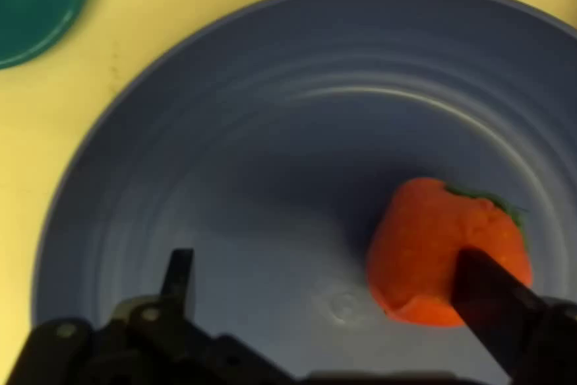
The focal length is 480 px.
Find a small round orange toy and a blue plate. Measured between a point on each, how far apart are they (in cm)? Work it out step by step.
Small round orange toy: pixel (442, 218), depth ~ 16.2 cm
Blue plate: pixel (368, 83), depth ~ 19.4 cm
Gap across the image ~ 5.5 cm
Depth gap = 19.4 - 16.2 = 3.2 cm
Total distance = sqrt(gap across the image**2 + depth gap**2) = sqrt(5.5**2 + 3.2**2) = 6.4 cm
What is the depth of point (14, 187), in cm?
21.5
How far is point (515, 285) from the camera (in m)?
0.130
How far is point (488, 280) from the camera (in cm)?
13.8
